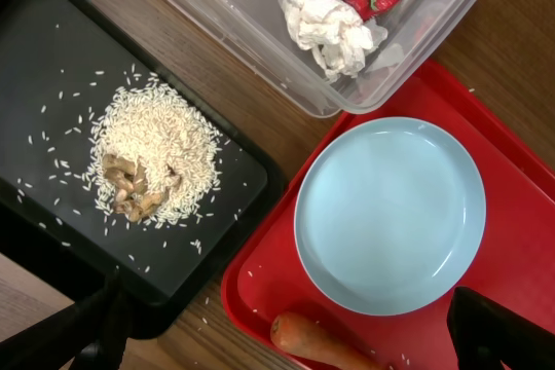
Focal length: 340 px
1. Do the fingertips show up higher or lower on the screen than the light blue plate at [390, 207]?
In the picture, the fingertips appear lower than the light blue plate at [390, 207].
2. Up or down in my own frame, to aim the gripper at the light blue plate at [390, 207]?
Shift down.
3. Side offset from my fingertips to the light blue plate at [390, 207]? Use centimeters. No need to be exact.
10 cm to the right, approximately.
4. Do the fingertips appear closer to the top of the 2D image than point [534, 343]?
Yes.
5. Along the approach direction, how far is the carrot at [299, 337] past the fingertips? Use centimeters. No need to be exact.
I'd say 13 cm.
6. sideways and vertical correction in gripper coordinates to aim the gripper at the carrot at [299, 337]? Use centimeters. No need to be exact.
It's 1 cm to the right and 18 cm down in the gripper's frame.
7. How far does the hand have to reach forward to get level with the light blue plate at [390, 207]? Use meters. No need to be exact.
Close to 0.21 m.
